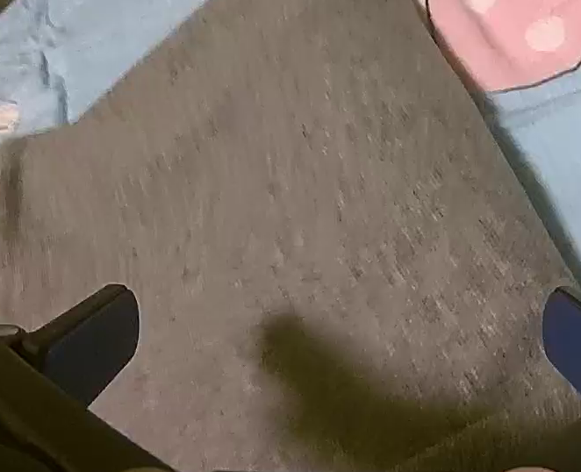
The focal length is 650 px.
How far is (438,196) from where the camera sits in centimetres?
17.9

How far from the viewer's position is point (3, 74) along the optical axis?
512 mm

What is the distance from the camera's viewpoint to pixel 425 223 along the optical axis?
178mm

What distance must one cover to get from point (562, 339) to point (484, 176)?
0.215ft

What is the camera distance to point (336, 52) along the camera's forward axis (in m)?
0.23

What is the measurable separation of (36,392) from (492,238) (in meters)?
0.12

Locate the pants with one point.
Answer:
(261, 176)

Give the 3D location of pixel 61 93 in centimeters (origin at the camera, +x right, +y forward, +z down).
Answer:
(-15.9, 42.4, -9.4)

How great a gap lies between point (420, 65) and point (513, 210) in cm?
6.3

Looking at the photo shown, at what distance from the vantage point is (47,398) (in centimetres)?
7.8

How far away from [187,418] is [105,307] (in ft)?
0.29

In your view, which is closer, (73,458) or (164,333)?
(73,458)

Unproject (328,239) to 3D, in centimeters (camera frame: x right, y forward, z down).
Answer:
(1.1, 19.3, 0.1)

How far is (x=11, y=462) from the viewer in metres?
0.06

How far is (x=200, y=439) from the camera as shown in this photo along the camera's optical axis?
0.19 meters

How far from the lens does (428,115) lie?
0.630 feet

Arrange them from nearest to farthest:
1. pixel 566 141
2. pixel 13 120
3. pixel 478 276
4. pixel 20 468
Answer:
pixel 20 468, pixel 478 276, pixel 566 141, pixel 13 120
